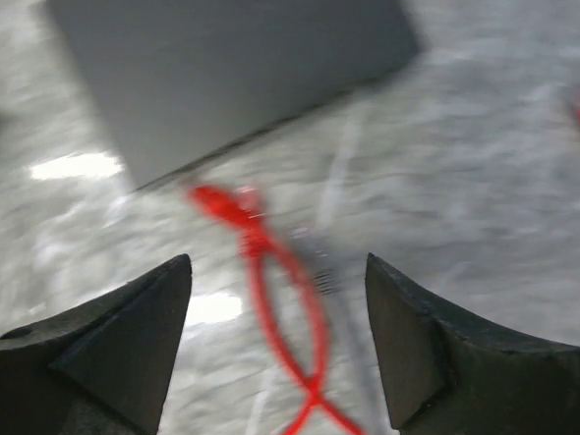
Query: quick q: the spot at pixel (99, 203) farther from cam than the spot at pixel (141, 434)? Return a boolean.
Result: True
Query: How far into the scene is the spot at pixel (351, 246), counting from the camera? Reply in plain English.
Result: Close to 0.215 metres.
Query: Roughly how far is the spot at pixel (141, 434) from the spot at pixel (283, 112) in the actual scene? Reply in plain English.
Result: About 0.141 metres, straight-line.
Query: The spot at pixel (225, 190) — depth? Reply in plain English.
Result: Estimated at 0.212 metres.
Query: If I'm looking through this camera, how far away is the spot at pixel (283, 112)? Reply in plain English.
Result: 0.184 metres or so.
Query: If you stretched a string from the spot at pixel (351, 246) straight to the spot at pixel (520, 182), how long would it be? Reply in plain English.
Result: Straight line: 0.099 metres.
Query: Depth to the spot at pixel (520, 182), please. Reply in plain English.
Result: About 0.210 metres from the camera.
Query: What is the Euclidean distance between the spot at pixel (320, 162) and the spot at pixel (99, 203)? Reply in plain English.
Result: It comes to 0.125 metres.
